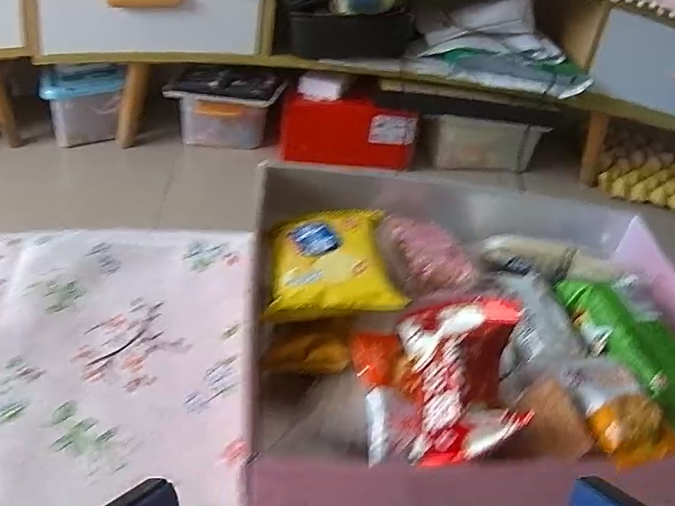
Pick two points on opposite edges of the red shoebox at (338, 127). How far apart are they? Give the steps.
Physical size ≈ 23.1 cm
Edge pixels: (280, 123), (415, 133)
Apparent size = sqrt((415 - 280)^2 + (133 - 123)^2) = 135 px
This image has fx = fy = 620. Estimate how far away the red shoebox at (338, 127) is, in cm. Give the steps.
Distance = focal length * physical size / apparent size = 620 * 23.1 / 135 = 106.1 cm
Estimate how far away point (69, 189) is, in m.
0.899
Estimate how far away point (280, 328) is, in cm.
28.4
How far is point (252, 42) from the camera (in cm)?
86.2
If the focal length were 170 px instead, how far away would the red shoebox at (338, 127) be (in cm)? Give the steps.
Distance = focal length * physical size / apparent size = 170 * 23.1 / 135 = 29.1 cm
